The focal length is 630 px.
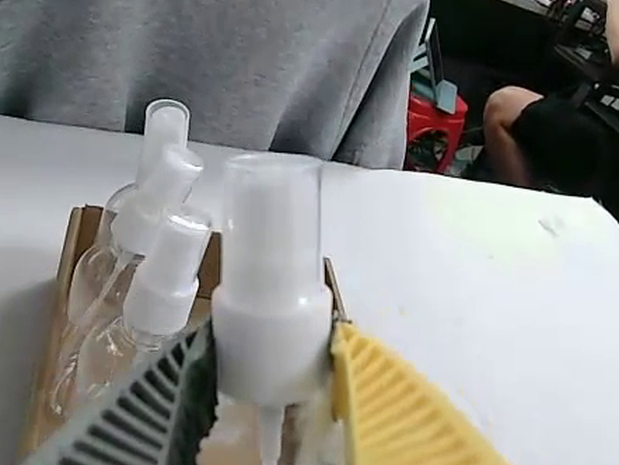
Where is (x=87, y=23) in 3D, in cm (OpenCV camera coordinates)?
(-15.2, -14.4, 42.5)

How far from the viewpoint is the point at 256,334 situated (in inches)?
4.51

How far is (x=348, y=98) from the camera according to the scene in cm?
55.0

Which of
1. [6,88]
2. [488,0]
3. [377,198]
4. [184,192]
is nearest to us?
[184,192]

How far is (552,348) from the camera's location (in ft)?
1.575

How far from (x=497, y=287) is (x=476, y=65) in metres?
2.117

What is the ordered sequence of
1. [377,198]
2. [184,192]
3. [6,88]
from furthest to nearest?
[377,198] > [6,88] > [184,192]

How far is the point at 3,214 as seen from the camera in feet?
1.242

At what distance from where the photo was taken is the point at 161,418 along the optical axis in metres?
0.095

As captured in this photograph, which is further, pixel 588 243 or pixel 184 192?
pixel 588 243

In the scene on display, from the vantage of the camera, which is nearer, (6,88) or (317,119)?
(6,88)

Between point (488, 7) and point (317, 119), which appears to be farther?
point (488, 7)

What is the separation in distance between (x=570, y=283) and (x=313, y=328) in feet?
1.642

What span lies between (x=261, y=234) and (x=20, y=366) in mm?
246

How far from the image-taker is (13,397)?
29.7 cm

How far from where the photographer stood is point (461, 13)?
2.318 m

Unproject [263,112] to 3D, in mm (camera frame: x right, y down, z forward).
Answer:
(-38, -100, 521)

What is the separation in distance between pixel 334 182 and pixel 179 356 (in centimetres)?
44.1

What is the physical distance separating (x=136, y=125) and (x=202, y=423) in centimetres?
42.7

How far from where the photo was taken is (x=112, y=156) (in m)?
0.461

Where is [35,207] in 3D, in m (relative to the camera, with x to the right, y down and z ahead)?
(-0.172, -0.015, 0.392)

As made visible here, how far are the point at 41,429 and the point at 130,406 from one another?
16.9cm

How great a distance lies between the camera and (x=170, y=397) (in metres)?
0.100
